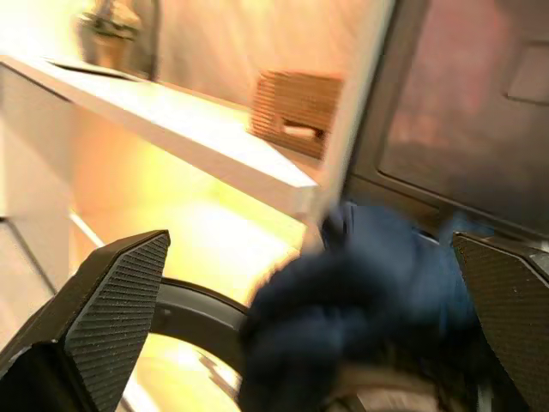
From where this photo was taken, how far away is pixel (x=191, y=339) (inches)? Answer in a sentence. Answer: The camera sees pixel (x=191, y=339) at a depth of 12.9 inches.
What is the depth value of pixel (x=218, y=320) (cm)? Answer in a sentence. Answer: The distance between the lens and pixel (x=218, y=320) is 32.4 centimeters.
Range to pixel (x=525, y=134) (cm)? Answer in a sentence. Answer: Seen from the camera, pixel (x=525, y=134) lies at a depth of 26.0 centimeters.
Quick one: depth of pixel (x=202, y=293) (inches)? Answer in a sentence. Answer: The distance from the camera to pixel (x=202, y=293) is 13.1 inches.
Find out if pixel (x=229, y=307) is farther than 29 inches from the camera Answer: no
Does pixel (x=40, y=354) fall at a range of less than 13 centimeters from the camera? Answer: yes
